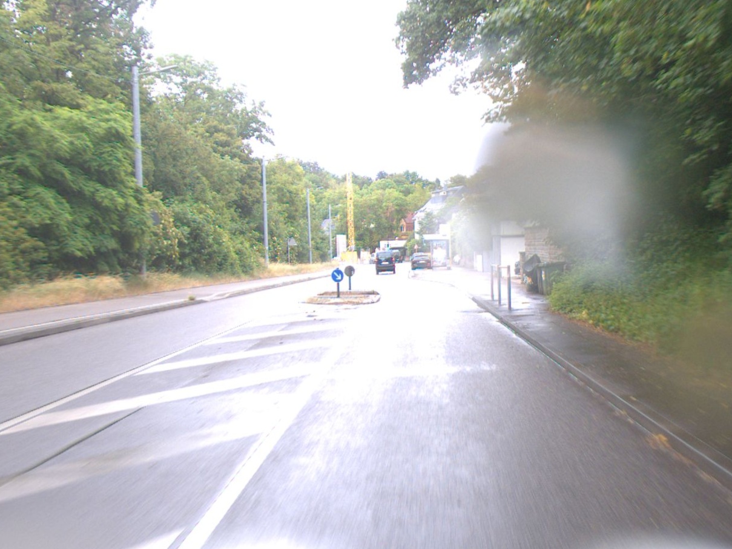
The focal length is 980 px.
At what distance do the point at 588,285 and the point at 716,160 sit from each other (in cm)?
593

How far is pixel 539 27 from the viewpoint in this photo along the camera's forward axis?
50.9 feet

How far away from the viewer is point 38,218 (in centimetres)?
3108

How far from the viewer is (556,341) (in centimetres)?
1566

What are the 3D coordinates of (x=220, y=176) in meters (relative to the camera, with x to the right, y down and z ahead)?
(-11.01, -7.14, 75.48)

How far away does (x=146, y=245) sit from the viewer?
1547 inches

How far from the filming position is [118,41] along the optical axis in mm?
48759

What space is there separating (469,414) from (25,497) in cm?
437

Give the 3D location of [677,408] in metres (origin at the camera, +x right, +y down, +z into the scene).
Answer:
(2.87, 1.19, 8.84)

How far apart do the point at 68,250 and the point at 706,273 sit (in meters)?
23.1

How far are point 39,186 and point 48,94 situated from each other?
16.7 metres

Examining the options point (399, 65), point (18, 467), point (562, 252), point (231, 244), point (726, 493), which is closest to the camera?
point (726, 493)

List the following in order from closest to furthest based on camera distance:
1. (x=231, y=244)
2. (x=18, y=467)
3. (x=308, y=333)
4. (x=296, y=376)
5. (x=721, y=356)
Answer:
(x=18, y=467), (x=721, y=356), (x=296, y=376), (x=308, y=333), (x=231, y=244)

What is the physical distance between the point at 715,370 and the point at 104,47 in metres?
43.1

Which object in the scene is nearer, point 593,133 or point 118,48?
point 593,133

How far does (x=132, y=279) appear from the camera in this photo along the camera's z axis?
37.3 meters

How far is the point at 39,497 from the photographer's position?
20.6 ft

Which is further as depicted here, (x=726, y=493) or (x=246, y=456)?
(x=246, y=456)

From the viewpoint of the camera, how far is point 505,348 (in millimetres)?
15888

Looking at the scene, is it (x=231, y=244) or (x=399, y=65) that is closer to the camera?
(x=399, y=65)

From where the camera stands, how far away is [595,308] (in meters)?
18.1

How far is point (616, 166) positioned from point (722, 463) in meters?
10.1

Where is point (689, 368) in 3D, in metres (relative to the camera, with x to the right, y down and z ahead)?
(3.81, 1.06, 11.28)
